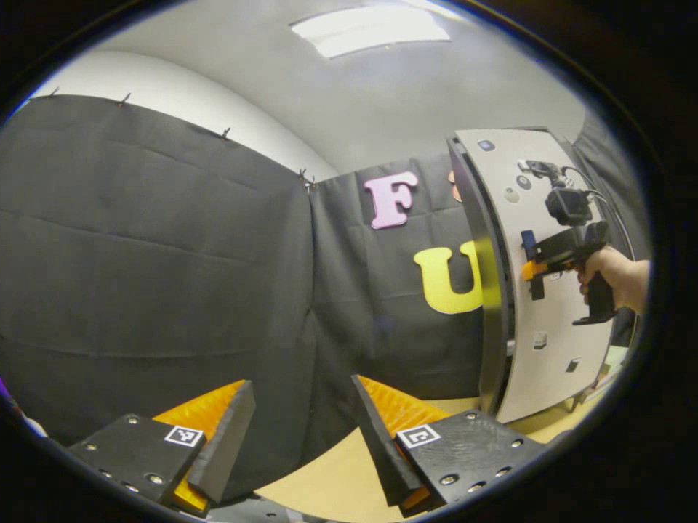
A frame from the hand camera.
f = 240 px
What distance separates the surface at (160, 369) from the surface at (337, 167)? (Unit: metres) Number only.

3.075

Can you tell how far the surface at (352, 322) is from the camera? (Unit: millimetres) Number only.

1022

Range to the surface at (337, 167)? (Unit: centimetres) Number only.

287.6

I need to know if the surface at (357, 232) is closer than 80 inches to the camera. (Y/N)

Y

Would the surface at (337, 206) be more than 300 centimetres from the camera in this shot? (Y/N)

N

